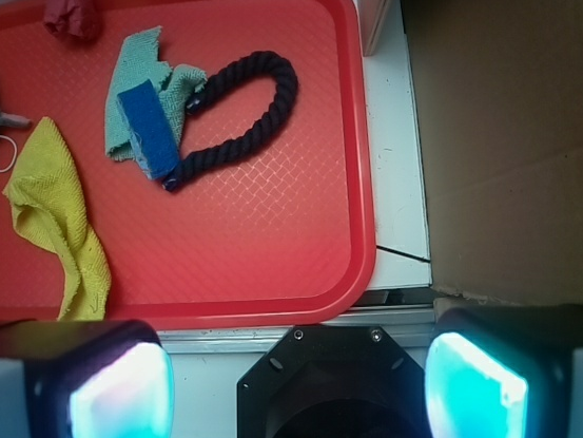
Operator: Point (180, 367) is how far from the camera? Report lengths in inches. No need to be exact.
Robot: 12 inches
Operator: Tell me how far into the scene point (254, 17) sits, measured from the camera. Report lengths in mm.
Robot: 326 millimeters
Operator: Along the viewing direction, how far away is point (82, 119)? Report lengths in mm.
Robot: 319 millimeters
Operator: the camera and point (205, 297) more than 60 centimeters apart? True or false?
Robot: false
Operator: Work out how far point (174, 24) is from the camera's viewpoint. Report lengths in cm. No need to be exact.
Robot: 33 centimeters
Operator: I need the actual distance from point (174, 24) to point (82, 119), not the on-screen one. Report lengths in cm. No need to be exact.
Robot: 13 centimeters
